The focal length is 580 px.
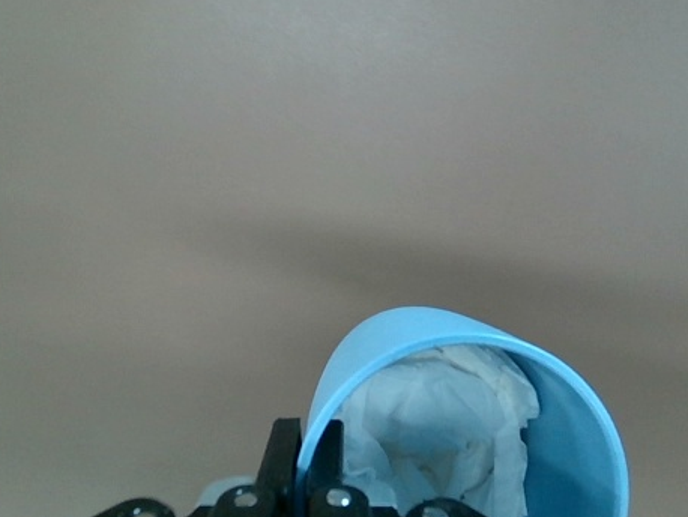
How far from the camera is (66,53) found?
0.439 metres

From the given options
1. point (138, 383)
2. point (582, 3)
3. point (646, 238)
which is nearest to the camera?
point (582, 3)

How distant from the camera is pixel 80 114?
0.450 m

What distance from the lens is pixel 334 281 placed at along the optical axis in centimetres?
48.0

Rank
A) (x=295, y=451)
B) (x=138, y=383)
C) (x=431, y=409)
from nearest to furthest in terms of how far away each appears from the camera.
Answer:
(x=295, y=451), (x=431, y=409), (x=138, y=383)

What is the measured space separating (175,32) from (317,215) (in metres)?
0.177

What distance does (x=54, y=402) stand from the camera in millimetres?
511

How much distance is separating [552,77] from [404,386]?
0.338m

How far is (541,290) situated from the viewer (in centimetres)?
47.8

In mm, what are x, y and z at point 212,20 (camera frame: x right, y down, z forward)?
(-99, -180, 431)

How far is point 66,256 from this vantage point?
18.84 inches

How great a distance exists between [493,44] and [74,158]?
339 mm

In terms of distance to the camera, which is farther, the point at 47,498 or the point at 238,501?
the point at 47,498

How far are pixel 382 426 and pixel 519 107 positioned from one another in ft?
1.085

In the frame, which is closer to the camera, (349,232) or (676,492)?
(349,232)

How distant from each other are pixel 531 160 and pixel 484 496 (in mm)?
326

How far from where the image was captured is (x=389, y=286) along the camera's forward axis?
48.0 centimetres

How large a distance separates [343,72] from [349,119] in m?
0.035

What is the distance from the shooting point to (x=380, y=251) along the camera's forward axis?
47.3 centimetres

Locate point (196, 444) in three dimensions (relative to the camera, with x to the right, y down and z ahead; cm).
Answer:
(-13.0, 16.3, 51.9)

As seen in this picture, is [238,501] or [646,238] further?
[646,238]

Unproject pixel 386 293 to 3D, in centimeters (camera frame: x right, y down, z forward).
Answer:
(3.5, 2.9, 48.1)

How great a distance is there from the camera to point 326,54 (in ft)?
1.429
